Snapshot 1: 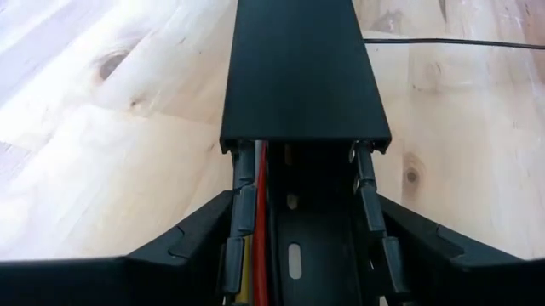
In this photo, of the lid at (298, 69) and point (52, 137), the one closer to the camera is the lid at (298, 69).
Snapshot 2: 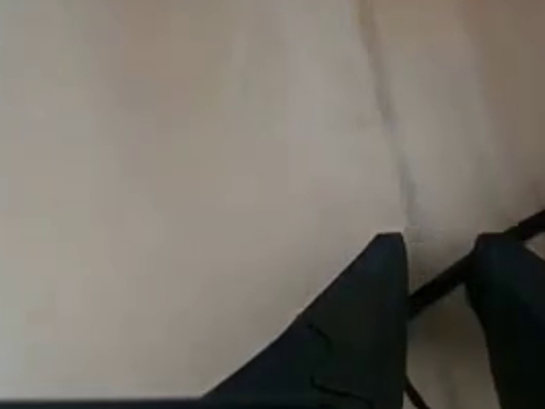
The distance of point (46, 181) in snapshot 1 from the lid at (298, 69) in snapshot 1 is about 11.3 cm.
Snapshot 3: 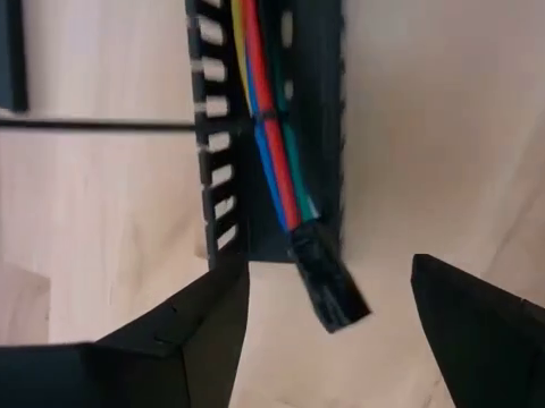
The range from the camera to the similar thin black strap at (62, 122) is 20.8 cm.
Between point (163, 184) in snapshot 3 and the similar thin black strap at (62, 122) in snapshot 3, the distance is 6.6 cm.
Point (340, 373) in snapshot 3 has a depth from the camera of 20.8 cm.
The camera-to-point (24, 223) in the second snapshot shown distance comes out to 11.7 cm.
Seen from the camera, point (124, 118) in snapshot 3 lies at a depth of 19.8 cm.
